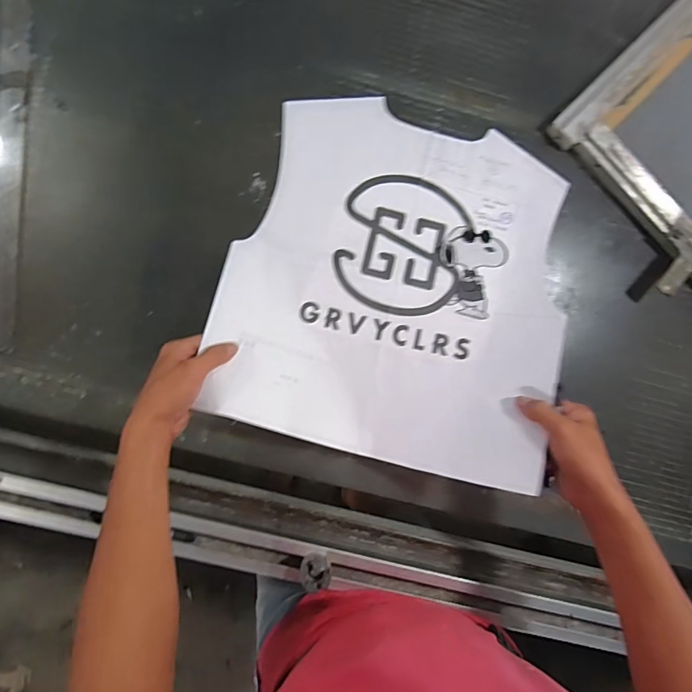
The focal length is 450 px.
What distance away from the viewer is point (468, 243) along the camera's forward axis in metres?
0.60

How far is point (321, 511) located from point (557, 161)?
22.26 inches

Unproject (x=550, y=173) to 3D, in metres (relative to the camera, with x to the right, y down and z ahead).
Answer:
(0.271, -0.228, 0.601)

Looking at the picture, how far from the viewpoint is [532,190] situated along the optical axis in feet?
1.96

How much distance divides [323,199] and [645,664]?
598 millimetres

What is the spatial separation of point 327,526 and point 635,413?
449 millimetres

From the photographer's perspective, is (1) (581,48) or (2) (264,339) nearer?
(2) (264,339)

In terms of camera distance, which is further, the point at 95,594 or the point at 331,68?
the point at 331,68

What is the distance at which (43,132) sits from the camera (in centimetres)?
56.4

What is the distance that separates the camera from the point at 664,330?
0.62 m

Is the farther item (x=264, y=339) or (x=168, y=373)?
(x=264, y=339)

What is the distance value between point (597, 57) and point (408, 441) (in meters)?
0.57

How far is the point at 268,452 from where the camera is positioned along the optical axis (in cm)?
59.2

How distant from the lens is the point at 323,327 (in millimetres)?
586

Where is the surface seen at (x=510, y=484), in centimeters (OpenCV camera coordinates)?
(17.9, 15.0, 49.4)

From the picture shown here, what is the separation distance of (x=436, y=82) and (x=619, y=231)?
0.32 m

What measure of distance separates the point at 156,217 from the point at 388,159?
1.017ft

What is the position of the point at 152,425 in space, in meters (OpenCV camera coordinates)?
(-0.193, 0.079, 0.452)

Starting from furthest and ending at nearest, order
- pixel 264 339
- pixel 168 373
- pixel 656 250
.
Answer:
pixel 656 250
pixel 264 339
pixel 168 373

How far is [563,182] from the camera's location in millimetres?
604

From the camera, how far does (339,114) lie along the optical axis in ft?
1.95

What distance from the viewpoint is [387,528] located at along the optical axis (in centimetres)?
61.4

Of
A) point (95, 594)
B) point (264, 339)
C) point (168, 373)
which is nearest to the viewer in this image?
point (95, 594)
